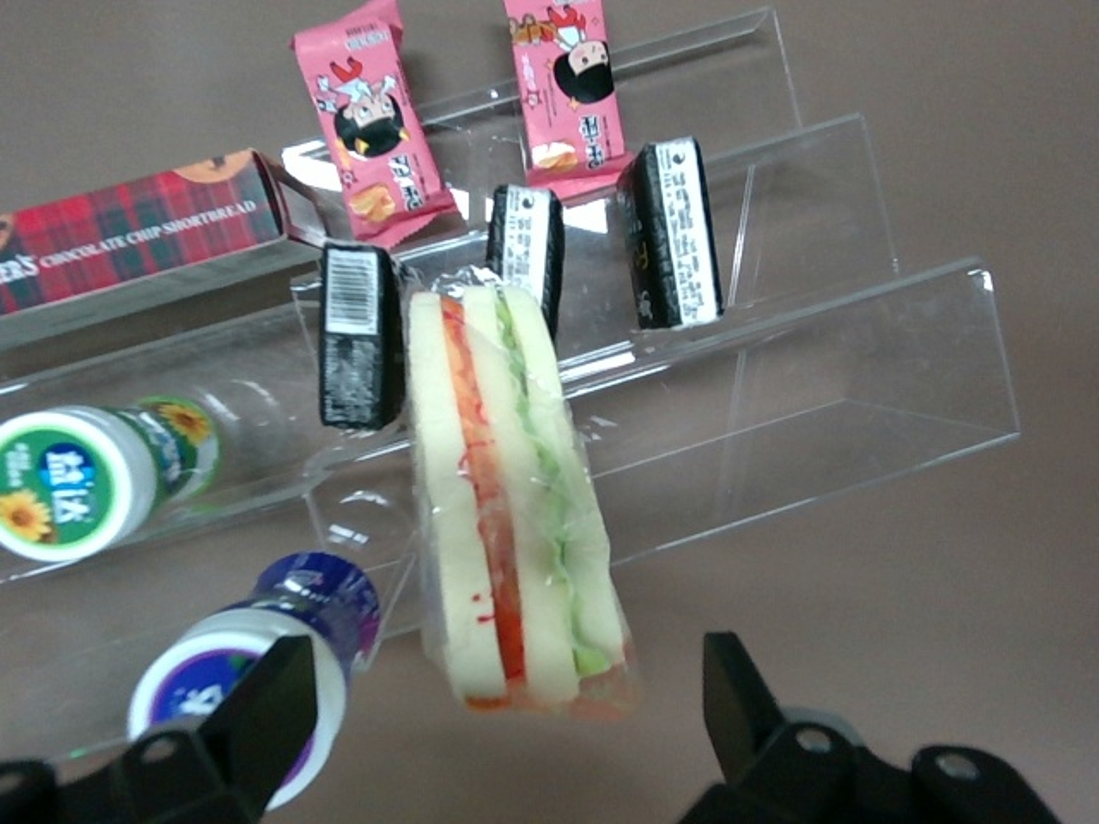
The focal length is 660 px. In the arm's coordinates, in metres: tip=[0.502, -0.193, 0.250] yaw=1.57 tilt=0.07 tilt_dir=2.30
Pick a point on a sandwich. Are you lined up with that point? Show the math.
Sandwich: pixel (505, 498)
Where the gripper would land: (516, 615)
Error right in the picture ≈ -0.003 m
Error up in the picture ≈ 0.026 m
Picture right, in the arm's axes = (cos(yaw), sin(yaw)) = (cos(1.57), sin(1.57)) = (0.001, 1.000)
Picture up, in the arm's axes = (-sin(yaw), cos(yaw)) = (-1.000, 0.001)
Move = error right × picture right + error up × picture up = -0.003 × (0.001, 1.000) + 0.026 × (-1.000, 0.001) = (-0.026, -0.003) m
Goal = tip + move = (0.502, -0.193) + (-0.026, -0.003) = (0.476, -0.196) m
Length of the move = √((-0.026)² + (-0.003)²) = 0.026 m
Lined up (within 0.02 m)? 0.026 ≥ 0.02, so no
